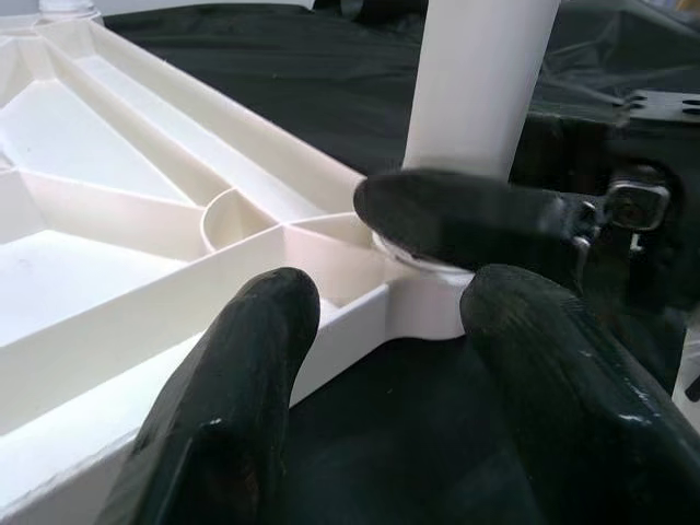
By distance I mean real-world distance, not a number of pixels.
**Question:** Please give distance of pixel 596,50 from pixel 420,291.
**Answer:** around 20.0 inches

**Question:** How far into the scene is pixel 386,277, counting from the camera?
**Answer:** around 5.6 inches

**Question:** How far is pixel 80,118 from me, looking through this camera?
**Answer:** around 11.4 inches

